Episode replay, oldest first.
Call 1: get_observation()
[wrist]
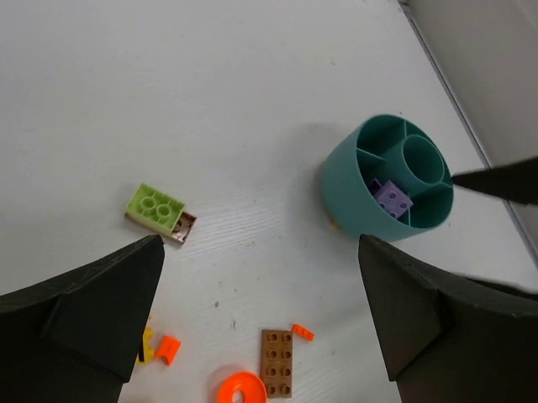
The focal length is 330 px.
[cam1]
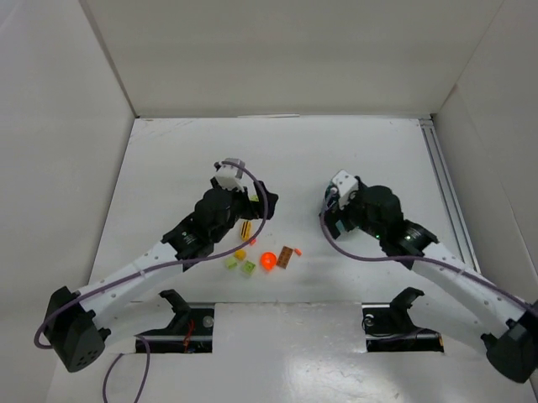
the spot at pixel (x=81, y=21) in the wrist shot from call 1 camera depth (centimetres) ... 39
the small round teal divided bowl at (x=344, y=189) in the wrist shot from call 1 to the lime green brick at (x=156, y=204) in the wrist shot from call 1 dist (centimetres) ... 20
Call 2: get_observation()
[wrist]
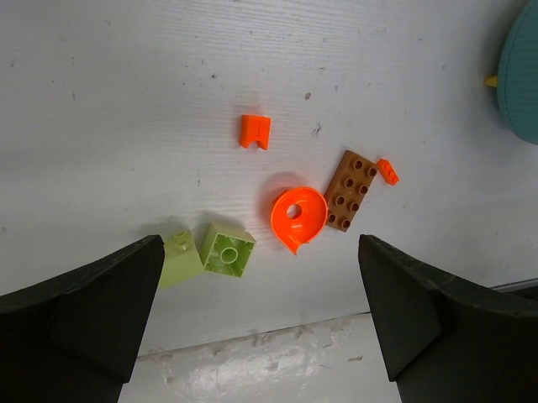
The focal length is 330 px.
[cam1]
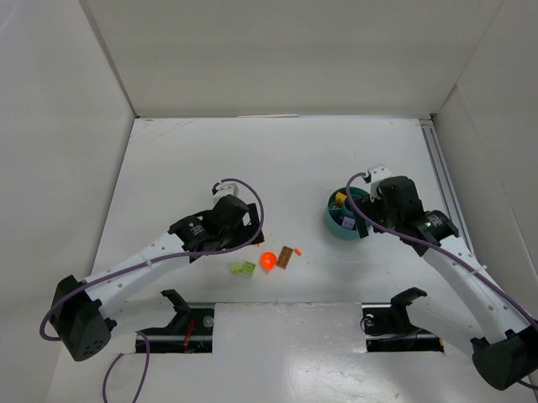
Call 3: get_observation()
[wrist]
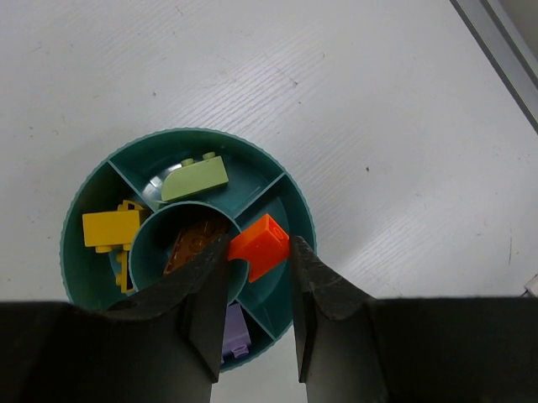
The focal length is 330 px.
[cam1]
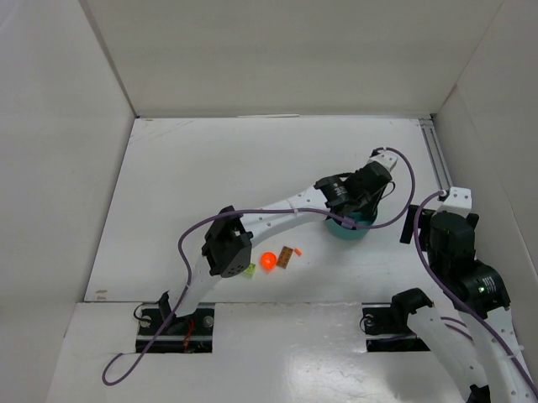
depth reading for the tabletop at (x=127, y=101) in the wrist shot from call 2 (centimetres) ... 20
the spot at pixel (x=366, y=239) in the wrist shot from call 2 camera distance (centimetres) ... 14
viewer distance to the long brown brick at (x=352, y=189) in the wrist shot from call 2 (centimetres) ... 27
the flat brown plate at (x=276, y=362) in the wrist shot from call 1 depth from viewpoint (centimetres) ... 33
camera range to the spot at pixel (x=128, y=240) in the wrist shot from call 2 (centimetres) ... 23
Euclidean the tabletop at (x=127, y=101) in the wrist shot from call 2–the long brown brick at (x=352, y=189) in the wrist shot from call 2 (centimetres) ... 18
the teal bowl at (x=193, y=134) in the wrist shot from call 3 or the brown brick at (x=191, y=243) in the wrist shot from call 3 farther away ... brown brick
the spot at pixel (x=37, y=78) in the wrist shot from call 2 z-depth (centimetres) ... 19
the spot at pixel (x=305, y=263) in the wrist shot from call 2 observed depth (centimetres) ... 29
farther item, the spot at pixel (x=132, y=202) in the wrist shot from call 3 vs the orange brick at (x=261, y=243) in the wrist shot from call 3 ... spot at pixel (x=132, y=202) in the wrist shot from call 3
